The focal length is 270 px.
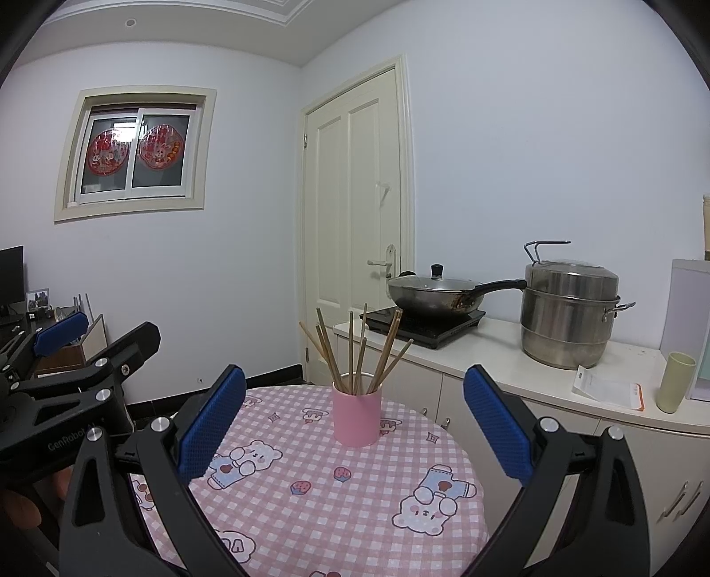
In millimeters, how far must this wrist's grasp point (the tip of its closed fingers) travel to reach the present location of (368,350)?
640

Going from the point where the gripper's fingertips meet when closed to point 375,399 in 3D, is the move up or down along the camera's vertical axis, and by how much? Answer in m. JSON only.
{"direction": "down", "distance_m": 0.133}

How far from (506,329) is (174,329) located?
1720 millimetres

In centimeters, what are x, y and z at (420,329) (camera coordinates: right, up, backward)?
(17.4, -10.7, -70.8)

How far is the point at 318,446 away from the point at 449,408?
0.32 meters

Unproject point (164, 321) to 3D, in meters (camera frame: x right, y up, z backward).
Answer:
(-1.147, -0.193, -1.365)

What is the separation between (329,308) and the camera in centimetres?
172.1

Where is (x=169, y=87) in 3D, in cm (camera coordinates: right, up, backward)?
(-119.1, 130.0, -109.1)

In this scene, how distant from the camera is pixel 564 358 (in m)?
0.48

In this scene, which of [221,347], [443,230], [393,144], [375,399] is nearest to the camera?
[375,399]

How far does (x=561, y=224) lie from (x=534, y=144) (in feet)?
1.00

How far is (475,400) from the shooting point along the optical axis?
10.0 centimetres

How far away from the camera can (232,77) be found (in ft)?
4.50

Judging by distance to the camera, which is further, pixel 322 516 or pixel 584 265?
pixel 584 265

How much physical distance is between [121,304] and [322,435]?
4.917ft

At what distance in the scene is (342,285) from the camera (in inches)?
63.04

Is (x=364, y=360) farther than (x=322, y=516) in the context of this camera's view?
Yes

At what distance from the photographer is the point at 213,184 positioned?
1472 mm

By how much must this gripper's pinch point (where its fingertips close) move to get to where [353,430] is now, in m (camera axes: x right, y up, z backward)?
(-0.003, -0.190, -0.271)

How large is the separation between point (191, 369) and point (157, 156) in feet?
4.56

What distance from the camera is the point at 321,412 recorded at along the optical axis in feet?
1.67

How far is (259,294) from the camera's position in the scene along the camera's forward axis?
1.78 metres

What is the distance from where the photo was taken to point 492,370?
0.53m

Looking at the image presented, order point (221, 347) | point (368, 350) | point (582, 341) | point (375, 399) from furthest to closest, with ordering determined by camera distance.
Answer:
point (221, 347), point (368, 350), point (582, 341), point (375, 399)

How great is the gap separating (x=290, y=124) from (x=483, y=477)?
2.23 metres

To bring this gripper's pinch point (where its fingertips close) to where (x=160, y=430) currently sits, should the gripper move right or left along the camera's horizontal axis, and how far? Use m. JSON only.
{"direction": "left", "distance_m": 0.062}

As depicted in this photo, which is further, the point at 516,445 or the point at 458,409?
the point at 458,409
